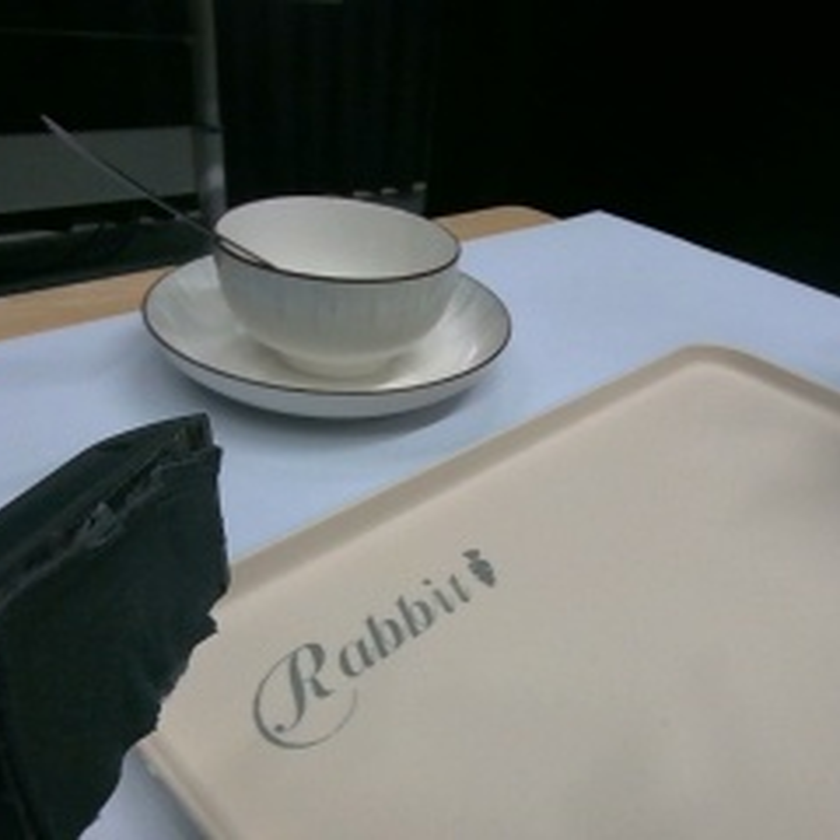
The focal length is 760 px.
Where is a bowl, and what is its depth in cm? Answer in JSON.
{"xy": [341, 302], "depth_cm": 32.2}
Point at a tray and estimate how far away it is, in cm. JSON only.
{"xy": [624, 635], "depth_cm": 26.4}
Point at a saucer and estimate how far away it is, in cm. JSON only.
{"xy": [299, 393], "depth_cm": 31.6}
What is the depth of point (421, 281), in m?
0.34
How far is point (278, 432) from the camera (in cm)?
34.2
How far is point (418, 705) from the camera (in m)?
0.23
